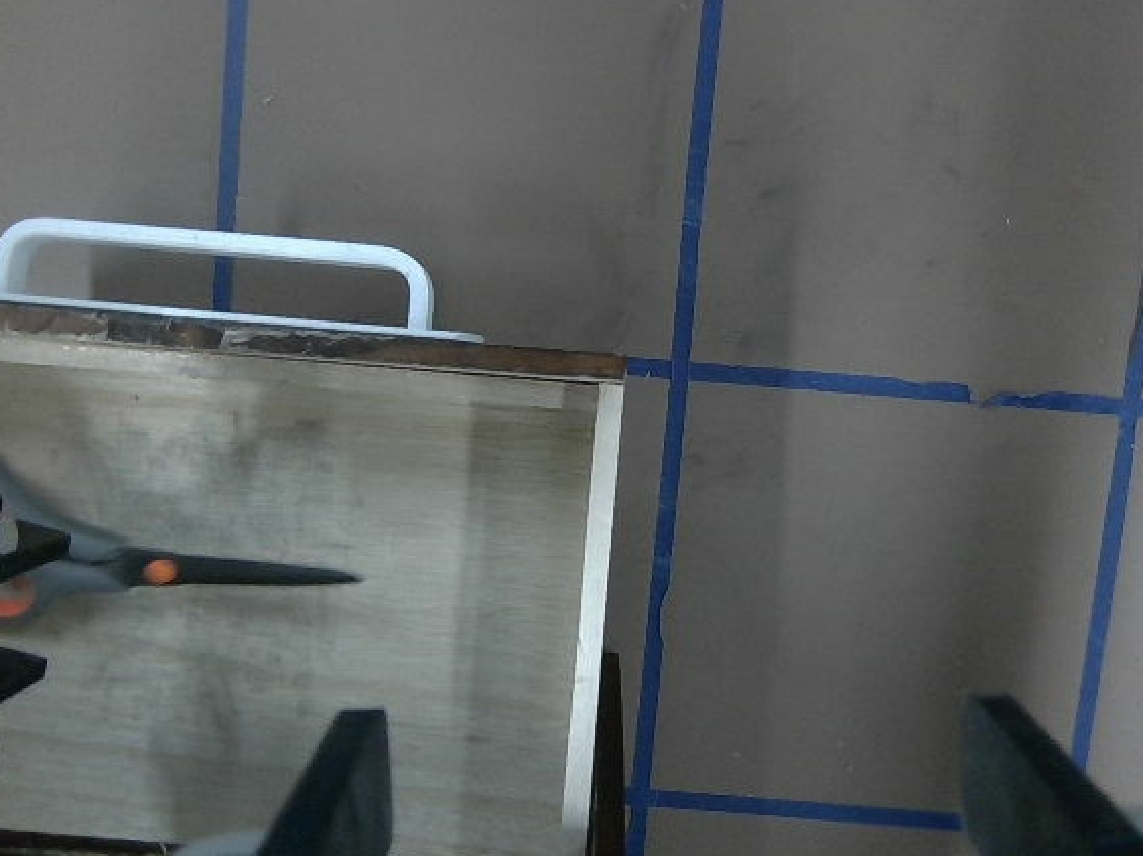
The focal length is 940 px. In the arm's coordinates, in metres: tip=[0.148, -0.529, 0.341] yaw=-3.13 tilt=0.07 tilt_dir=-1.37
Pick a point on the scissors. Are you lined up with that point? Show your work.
Scissors: pixel (100, 564)
Spot straight below the gripper: (636, 463)
Offset right in the image ~ -0.221 m
Offset up in the image ~ -0.021 m
Image right, in the arm's axes = (cos(yaw), sin(yaw)) = (cos(-3.13), sin(-3.13)) = (-1.000, -0.012)
Image up, in the arm's axes = (-sin(yaw), cos(yaw)) = (0.012, -1.000)
Move = offset right * image right + offset up * image up = -0.221 * (-1.000, -0.012) + (-0.021) * (0.012, -1.000) = (0.221, 0.024) m
New position = tip + move = (0.148, -0.529) + (0.221, 0.024) = (0.369, -0.505) m
Length of the move = sqrt(0.221**2 + 0.024**2) = 0.222 m
Lined up (within 0.02 m)? 0.222 >= 0.02, so no
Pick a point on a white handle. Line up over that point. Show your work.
White handle: pixel (15, 250)
Spot straight below the gripper: (636, 463)
Offset right in the image ~ -0.237 m
Offset up in the image ~ 0.105 m
Image right, in the arm's axes = (cos(yaw), sin(yaw)) = (cos(-3.13), sin(-3.13)) = (-1.000, -0.012)
Image up, in the arm's axes = (-sin(yaw), cos(yaw)) = (0.012, -1.000)
Move = offset right * image right + offset up * image up = -0.237 * (-1.000, -0.012) + 0.105 * (0.012, -1.000) = (0.238, -0.102) m
New position = tip + move = (0.148, -0.529) + (0.238, -0.102) = (0.386, -0.631) m
Length of the move = sqrt(0.238**2 + (-0.102)**2) = 0.259 m
Already lined up (within 0.02 m)? 0.259 >= 0.02, so no
